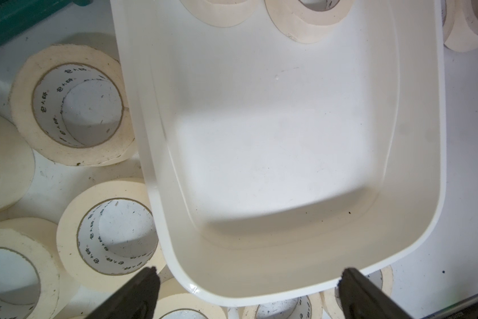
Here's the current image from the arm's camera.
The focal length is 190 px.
Question: For this frame, decide whether the end effector is aligned with the white storage box at 291,139 to within 1.1 inches.
Answer: No

Question: What forward distance along the approach axis separates the fingertips from the cream masking-tape roll at 26,285? Tell me briefly.
Answer: Approximately 3.1 inches.

Question: Question for the scene: gripper goes 4 inches ahead in its facing direction — is the white storage box at 291,139 still beyond it?
Answer: Yes

